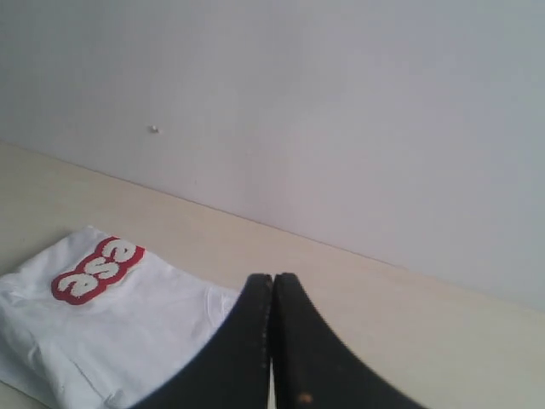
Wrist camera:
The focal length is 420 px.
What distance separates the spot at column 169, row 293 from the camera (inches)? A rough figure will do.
22in
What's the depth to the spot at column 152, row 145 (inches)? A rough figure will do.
31in
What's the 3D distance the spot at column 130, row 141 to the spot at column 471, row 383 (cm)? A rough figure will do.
67cm
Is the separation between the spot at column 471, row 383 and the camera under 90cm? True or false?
True
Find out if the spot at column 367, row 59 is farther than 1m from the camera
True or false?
False
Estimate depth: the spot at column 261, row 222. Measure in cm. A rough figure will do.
75cm
